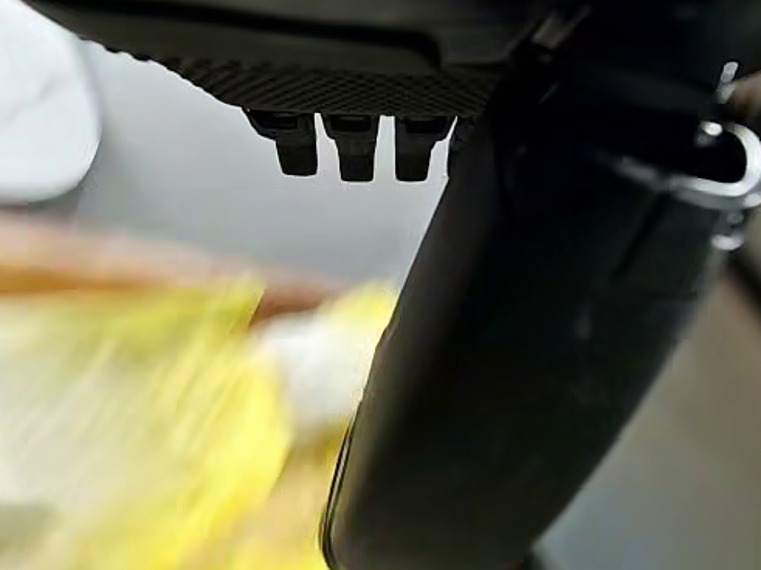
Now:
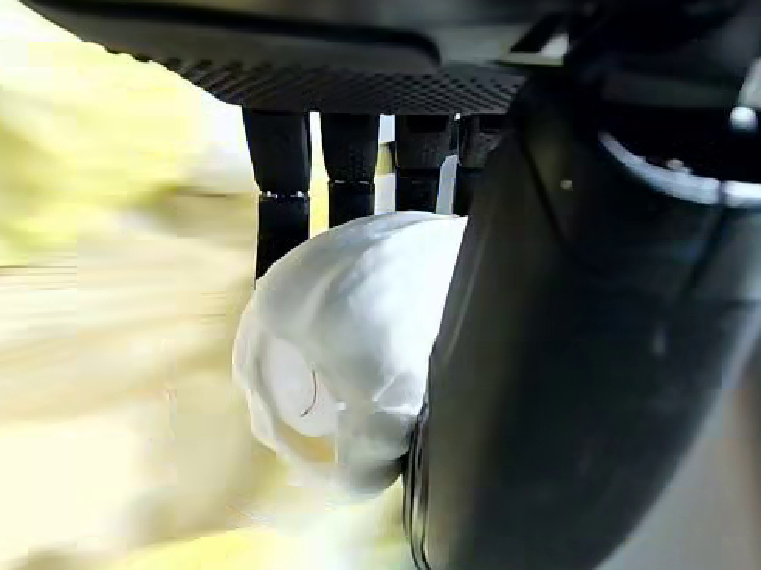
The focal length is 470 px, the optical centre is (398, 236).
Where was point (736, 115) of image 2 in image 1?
on the gripper
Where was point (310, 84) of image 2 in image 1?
on the gripper
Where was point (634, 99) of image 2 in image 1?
on the gripper
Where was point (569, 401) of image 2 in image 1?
on the gripper
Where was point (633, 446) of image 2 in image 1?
on the gripper
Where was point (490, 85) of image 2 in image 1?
on the gripper
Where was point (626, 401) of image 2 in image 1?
on the gripper
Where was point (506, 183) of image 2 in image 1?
on the gripper
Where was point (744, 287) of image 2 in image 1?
on the gripper
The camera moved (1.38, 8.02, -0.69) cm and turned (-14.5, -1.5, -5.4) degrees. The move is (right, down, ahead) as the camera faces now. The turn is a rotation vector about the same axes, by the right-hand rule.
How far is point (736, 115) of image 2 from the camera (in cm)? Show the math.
Match in image 1: it moves with the camera, so can't triangulate
Depth by eye ≈ 5.2 cm
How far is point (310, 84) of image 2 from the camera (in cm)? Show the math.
Match in image 1: it moves with the camera, so can't triangulate
Depth by eye ≈ 7.1 cm
